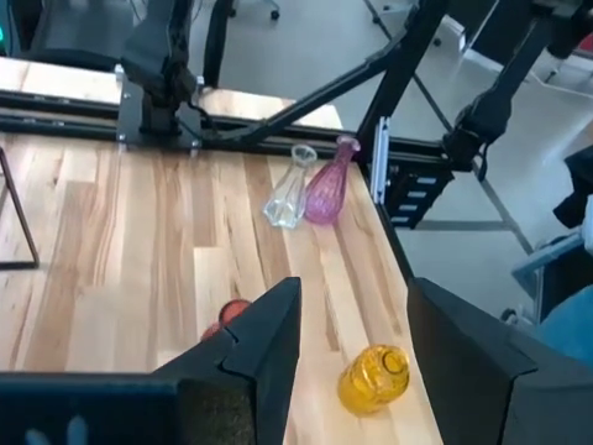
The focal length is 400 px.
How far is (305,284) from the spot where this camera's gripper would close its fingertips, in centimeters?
46.9

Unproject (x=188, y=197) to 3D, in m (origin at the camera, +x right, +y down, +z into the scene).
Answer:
(-0.163, -0.038, 0.620)

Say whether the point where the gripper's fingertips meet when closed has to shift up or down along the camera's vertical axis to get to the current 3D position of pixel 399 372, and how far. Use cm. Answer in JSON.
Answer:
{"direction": "down", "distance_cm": 13.9}

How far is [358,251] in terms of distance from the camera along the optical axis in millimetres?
641

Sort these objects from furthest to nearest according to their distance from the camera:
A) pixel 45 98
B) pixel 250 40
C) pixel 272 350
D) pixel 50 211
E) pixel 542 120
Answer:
1. pixel 542 120
2. pixel 250 40
3. pixel 45 98
4. pixel 50 211
5. pixel 272 350

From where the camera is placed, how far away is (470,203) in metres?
2.328

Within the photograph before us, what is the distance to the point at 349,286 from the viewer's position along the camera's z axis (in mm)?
590

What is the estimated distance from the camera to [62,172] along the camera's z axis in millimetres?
586

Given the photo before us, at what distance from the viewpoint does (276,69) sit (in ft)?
8.734

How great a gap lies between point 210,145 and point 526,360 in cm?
67.5

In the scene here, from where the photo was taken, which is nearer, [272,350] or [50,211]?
[272,350]

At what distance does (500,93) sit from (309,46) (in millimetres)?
2566

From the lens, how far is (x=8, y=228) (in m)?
0.509

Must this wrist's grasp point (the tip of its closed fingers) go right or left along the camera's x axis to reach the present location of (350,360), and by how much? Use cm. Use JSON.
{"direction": "right", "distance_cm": 5.2}

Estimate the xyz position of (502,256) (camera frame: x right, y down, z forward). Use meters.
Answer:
(1.111, 0.184, 2.080)

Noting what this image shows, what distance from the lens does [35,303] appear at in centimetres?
45.9

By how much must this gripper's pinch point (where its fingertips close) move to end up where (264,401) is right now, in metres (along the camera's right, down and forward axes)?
(-0.023, 0.009, -0.044)

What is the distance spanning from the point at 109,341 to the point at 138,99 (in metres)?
0.419

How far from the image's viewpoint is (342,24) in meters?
3.509

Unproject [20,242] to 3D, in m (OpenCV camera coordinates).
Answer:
(-0.332, 0.025, 0.501)

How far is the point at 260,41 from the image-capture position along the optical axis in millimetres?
2868

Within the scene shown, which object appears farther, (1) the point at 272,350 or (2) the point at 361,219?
(2) the point at 361,219

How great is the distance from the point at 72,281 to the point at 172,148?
273 mm

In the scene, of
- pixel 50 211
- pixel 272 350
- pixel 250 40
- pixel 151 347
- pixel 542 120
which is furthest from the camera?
pixel 542 120

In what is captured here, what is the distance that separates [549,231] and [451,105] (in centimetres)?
132.1

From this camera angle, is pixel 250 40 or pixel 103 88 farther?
pixel 250 40

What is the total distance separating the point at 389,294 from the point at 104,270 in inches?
15.45
